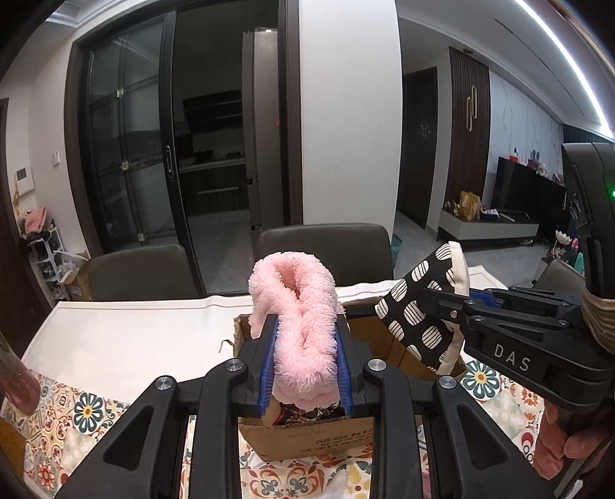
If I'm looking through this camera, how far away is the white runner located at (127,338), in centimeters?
40.1 cm
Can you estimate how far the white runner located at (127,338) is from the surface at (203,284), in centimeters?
128.6 cm
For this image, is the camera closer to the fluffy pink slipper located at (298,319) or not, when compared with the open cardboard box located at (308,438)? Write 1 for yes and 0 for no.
1
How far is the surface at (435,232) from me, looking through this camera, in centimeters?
249.4 cm
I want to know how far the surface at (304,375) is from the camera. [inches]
3.5 in
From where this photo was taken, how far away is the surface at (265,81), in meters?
1.080 m
